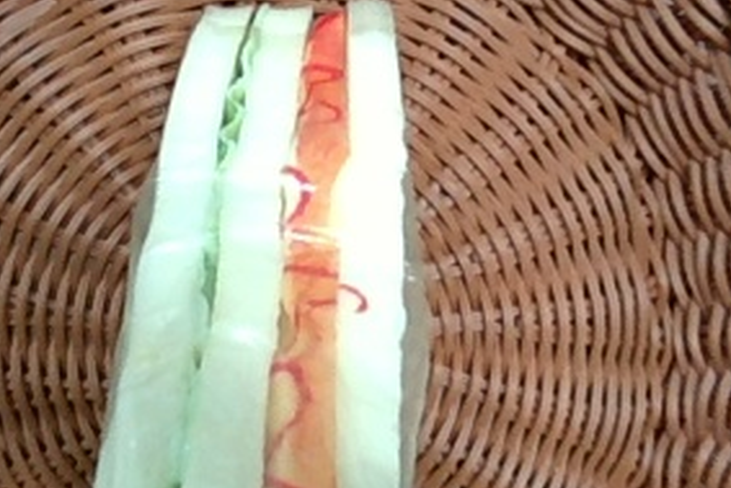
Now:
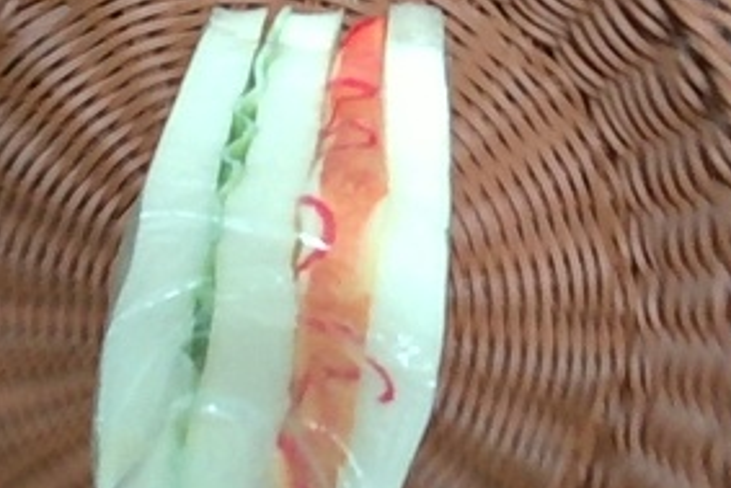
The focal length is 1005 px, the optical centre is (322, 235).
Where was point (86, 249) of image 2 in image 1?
[66, 274]
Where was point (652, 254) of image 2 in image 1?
[693, 282]
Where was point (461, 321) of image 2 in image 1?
[489, 357]
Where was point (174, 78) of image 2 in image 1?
[171, 79]
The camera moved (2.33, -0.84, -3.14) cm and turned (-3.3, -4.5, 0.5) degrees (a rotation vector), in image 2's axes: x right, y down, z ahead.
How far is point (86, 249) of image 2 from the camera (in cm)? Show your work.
Match in image 1: (66, 274)
Lens distortion: small
Corrected for the turn = (66, 274) rotated by (3.3, 4.5, -0.5) degrees = (149, 218)
Parallax in x = 149 - 86 = 63 px
Pixels from centre = 149 - 322 = -173 px
Depth = (focal length * move right - pixels from centre * move ahead) / parallax = (1005 * 2.33 - (-173) * (-3.14)) / 63 = (2341.65 - 543.22) / 63 = 1798.43 / 63 = 28.5 cm
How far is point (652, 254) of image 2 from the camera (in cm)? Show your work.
Match in image 1: (693, 282)
Lens distortion: small
Corrected for the turn = (693, 282) rotated by (3.3, 4.5, -0.5) degrees = (785, 221)
Parallax in x = 785 - 652 = 133 px
Pixels from centre = 785 - 322 = 463 px
Depth = (focal length * move right - pixels from centre * move ahead) / parallax = (1005 * 2.33 - 463 * (-3.14)) / 133 = (2341.65 - (-1453.82)) / 133 = 3795.47 / 133 = 28.5 cm
